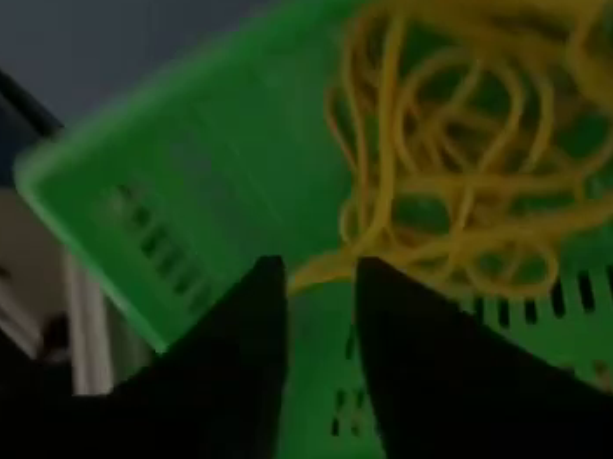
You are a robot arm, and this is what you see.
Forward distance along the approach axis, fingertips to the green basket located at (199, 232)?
4.8 cm.
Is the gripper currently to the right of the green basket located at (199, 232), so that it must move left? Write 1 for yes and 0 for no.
1
